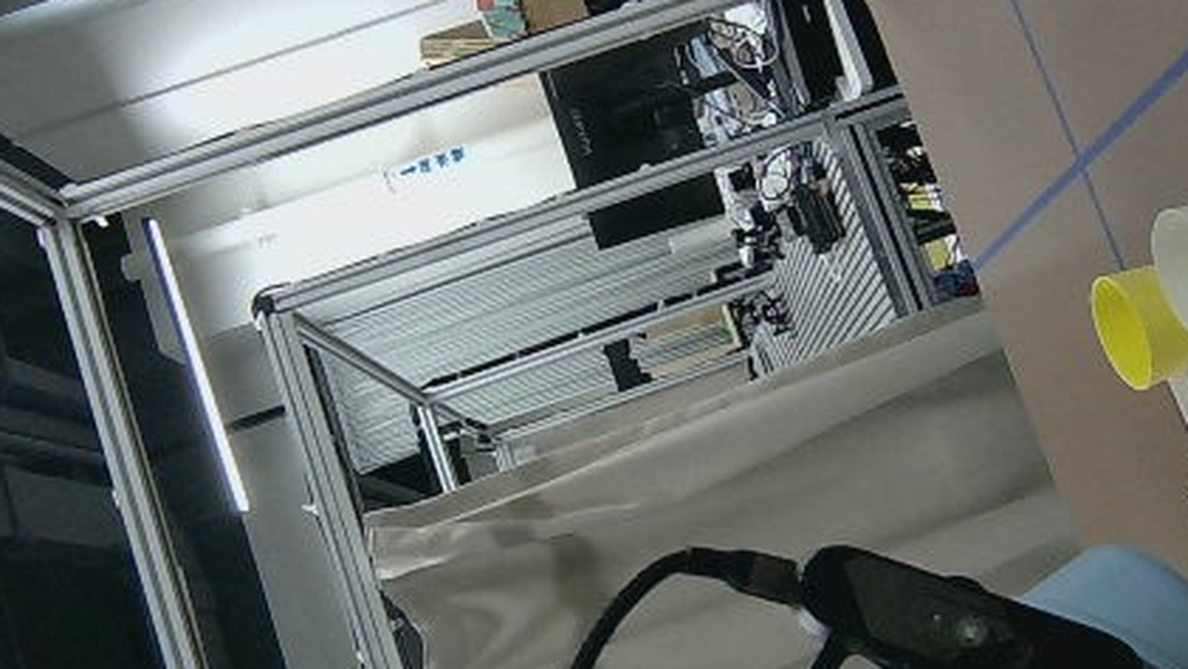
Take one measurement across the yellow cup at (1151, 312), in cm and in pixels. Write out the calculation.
True size ≈ 6.5 cm
Opposite edges: (1131, 271), (1179, 367)
Size in the image = √((1179 - 1131)² + (367 - 271)²) = 107 px
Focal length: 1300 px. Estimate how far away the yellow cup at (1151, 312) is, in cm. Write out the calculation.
Distance from the camera = focal length × true size / size in the image = 1300 × 6.5 / 107 = 79.0 cm
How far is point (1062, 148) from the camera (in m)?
1.050
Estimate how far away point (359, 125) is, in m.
1.437
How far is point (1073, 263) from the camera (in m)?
1.118
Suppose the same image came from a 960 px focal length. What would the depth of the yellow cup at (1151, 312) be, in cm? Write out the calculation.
Distance from the camera = focal length × true size / size in the image = 960 × 6.5 / 107 = 58.3 cm
